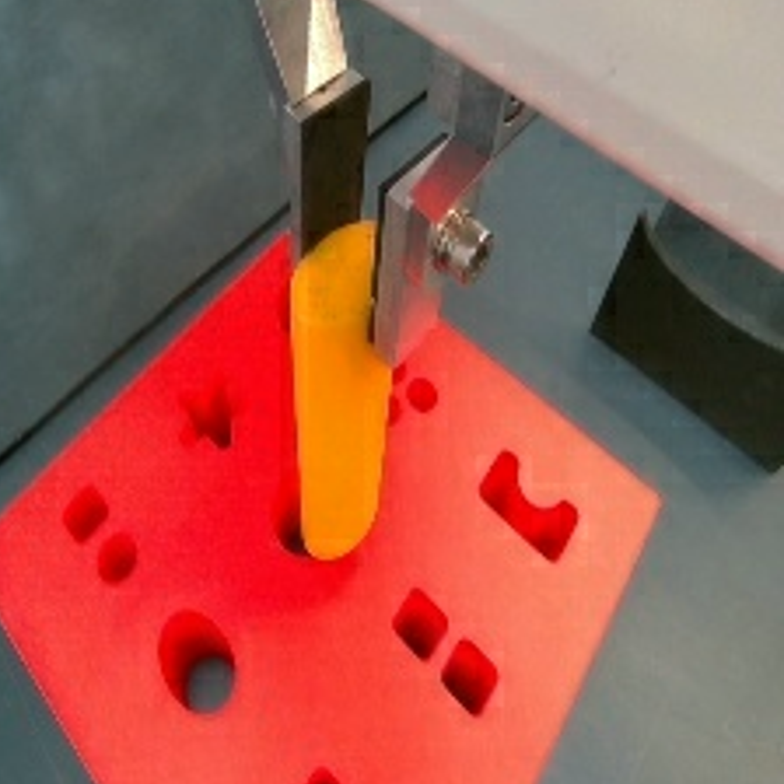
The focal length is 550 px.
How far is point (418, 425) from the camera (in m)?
0.273
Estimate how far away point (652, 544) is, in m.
0.298
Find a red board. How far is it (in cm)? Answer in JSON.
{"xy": [425, 680], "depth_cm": 22.0}
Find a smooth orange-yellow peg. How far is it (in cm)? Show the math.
Location: (341, 386)
Edges: (295, 394), (385, 389)
Size in the image = sqrt((385 - 295)**2 + (394 - 389)**2) = 90 px
Real size ~ 2.7 cm
Depth = focal length * real size / size in the image = 550 * 2.7 / 90 = 16.5 cm
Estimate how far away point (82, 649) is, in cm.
22.8
